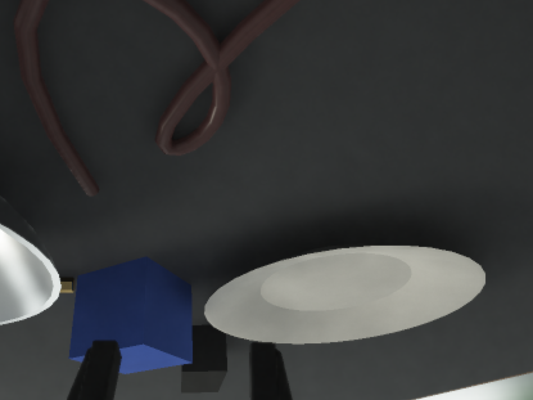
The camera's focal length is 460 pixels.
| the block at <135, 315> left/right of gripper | left |
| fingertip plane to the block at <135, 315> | 85 millimetres |
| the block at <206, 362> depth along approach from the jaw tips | 129 millimetres |
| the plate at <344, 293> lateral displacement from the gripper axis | right: 89 millimetres |
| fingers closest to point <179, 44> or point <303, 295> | point <179, 44> |
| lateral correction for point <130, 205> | left |
